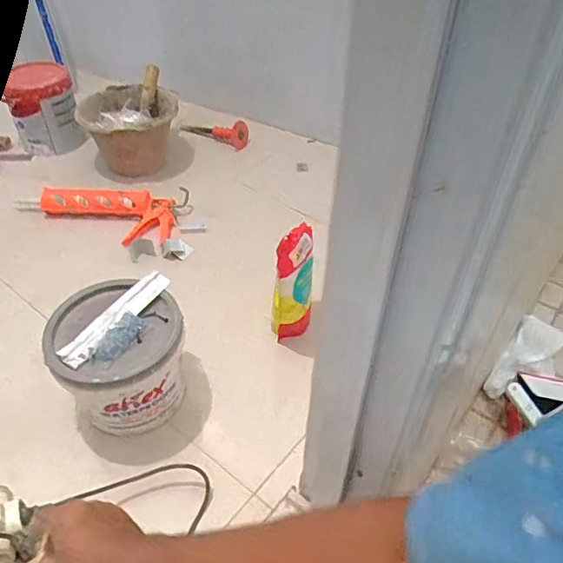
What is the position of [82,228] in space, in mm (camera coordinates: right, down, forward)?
(-451, -119, 1153)

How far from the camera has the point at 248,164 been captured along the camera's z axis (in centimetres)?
132.7

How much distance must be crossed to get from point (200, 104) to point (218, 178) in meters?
0.514

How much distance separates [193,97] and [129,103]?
34.2 centimetres

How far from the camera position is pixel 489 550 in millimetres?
261

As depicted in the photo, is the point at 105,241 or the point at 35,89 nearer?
the point at 105,241

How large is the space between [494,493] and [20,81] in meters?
1.500

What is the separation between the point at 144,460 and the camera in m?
0.814

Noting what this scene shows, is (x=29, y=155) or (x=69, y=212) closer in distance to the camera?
(x=69, y=212)

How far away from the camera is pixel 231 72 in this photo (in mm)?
1429

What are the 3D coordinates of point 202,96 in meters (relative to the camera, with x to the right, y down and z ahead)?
(-0.252, -0.588, 1.609)

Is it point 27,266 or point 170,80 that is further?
point 170,80

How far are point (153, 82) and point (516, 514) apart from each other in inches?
50.95

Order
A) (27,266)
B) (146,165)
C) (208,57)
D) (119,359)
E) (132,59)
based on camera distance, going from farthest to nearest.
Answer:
(132,59)
(208,57)
(146,165)
(27,266)
(119,359)

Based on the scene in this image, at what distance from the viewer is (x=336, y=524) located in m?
0.386

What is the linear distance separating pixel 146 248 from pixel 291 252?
41.3 centimetres

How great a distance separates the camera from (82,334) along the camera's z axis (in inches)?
29.16

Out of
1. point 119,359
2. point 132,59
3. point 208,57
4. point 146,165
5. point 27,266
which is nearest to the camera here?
point 119,359

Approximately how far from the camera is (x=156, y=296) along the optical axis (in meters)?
0.788

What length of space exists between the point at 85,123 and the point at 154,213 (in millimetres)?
287

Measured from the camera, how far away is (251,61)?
1.325 m

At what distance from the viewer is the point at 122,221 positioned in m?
1.180

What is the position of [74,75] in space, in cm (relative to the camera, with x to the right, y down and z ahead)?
(-67.5, -67.2, 165.4)
